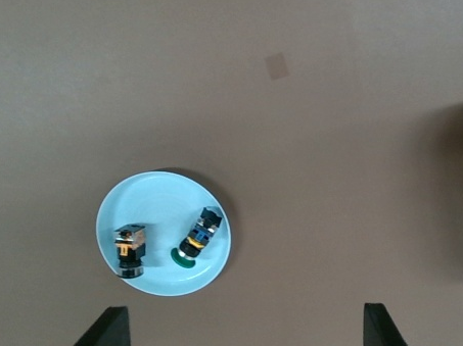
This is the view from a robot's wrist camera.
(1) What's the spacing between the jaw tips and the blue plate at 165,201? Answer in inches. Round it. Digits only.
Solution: 16
